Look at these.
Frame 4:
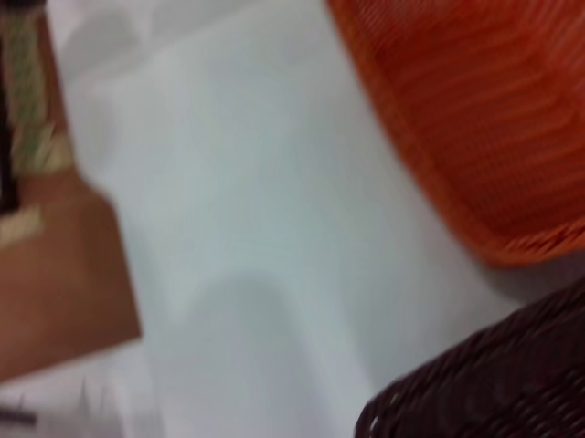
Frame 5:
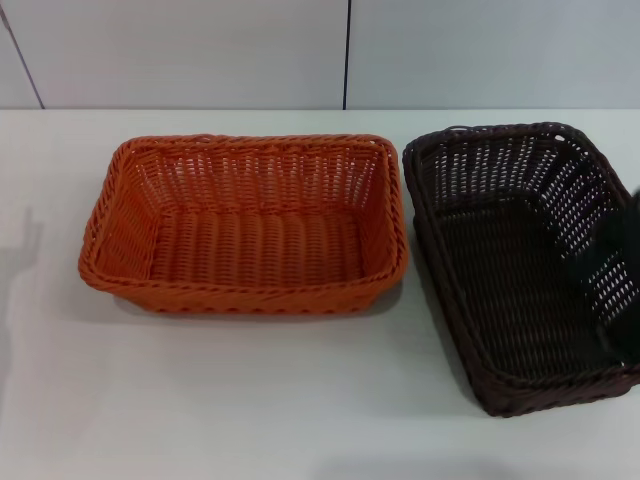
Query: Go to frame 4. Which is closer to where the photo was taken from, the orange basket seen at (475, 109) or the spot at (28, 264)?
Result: The orange basket seen at (475, 109), by the look of it.
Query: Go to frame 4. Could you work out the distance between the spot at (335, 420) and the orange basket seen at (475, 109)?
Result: I'd say 27.5cm.
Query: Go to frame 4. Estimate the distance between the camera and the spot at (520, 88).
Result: Estimated at 47.2cm.
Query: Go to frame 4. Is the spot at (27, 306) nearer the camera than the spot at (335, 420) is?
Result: No
